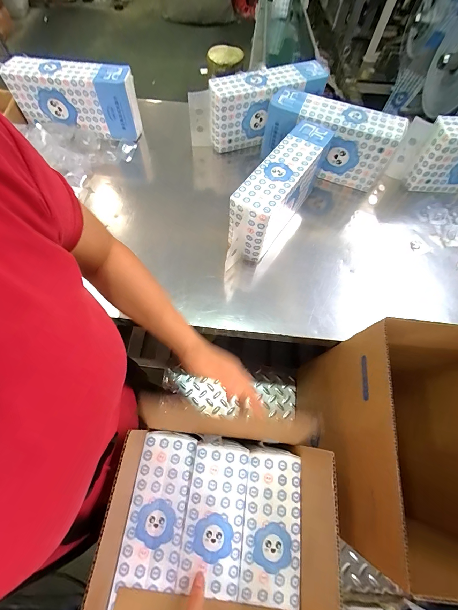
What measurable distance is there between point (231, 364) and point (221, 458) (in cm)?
17.4

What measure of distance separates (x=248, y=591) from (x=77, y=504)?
0.336 metres

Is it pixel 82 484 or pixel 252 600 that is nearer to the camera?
pixel 82 484

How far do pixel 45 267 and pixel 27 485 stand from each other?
0.521 feet

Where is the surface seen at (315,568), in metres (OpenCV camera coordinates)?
(0.123, 0.376, 0.408)

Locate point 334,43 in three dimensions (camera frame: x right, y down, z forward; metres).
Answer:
(0.802, -1.999, 2.058)

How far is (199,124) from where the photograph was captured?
0.753m

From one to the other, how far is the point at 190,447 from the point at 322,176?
2.477 feet

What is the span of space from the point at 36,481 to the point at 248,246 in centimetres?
51.5

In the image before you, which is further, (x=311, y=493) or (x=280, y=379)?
(x=280, y=379)

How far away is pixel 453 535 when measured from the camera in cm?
58.4

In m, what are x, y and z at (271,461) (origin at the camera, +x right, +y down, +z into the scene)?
(0.069, 0.256, 0.461)

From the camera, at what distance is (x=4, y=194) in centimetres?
19.8

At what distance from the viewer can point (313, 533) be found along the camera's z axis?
1.402 feet

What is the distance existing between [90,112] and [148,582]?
3.332ft

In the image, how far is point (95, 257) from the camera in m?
0.388

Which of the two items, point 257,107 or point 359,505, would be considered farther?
point 257,107

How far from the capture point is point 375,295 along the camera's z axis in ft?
2.115

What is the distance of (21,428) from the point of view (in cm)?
19.0

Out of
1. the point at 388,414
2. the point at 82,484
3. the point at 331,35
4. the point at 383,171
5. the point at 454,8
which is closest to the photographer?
the point at 82,484

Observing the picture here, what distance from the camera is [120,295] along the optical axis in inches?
16.01

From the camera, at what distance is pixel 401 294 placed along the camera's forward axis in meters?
0.639

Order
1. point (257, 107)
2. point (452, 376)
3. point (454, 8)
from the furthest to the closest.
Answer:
point (454, 8)
point (257, 107)
point (452, 376)
